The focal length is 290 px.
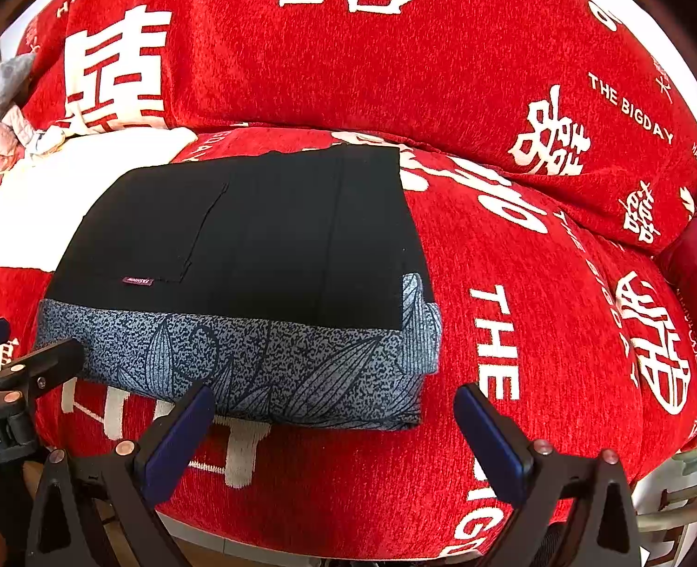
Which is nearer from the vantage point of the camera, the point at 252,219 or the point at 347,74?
the point at 252,219

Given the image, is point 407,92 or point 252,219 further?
point 407,92

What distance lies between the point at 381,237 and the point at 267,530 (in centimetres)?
19.5

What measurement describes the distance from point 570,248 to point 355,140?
0.38 metres

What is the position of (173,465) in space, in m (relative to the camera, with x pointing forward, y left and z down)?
(0.062, 0.053, 0.055)

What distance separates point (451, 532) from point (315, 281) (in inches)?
7.26

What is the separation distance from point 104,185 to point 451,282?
0.46 metres

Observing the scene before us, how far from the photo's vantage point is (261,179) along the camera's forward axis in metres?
0.19

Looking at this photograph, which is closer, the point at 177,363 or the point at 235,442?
the point at 177,363

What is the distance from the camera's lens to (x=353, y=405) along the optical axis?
11.5 cm

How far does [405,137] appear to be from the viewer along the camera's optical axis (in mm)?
434

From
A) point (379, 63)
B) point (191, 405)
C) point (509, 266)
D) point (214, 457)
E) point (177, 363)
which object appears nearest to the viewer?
point (191, 405)

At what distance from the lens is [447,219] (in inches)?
11.85

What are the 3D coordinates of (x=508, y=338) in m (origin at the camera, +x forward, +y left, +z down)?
(0.213, -0.137, 0.044)

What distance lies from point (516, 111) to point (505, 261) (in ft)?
0.95

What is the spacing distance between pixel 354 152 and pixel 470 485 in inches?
9.95

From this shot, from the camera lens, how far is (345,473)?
14.7 centimetres

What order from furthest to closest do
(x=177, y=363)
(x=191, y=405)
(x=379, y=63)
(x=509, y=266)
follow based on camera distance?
(x=379, y=63), (x=509, y=266), (x=177, y=363), (x=191, y=405)

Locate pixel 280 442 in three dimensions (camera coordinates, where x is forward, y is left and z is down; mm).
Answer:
(155, 42, 98)

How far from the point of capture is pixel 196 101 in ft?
1.27

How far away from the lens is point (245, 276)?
0.470 feet

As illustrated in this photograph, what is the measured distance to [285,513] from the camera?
0.13m

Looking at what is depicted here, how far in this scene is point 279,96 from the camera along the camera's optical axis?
1.256ft
